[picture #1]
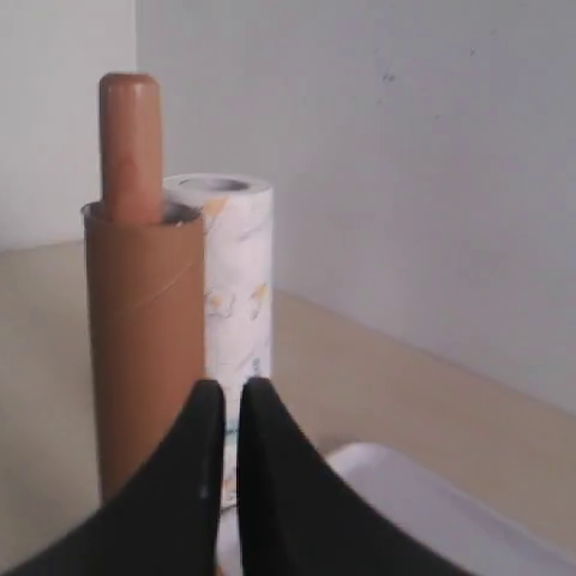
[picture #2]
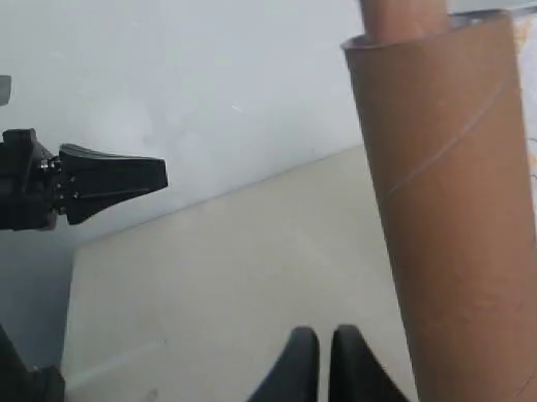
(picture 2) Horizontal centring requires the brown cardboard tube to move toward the left.
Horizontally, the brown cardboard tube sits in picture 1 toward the left.
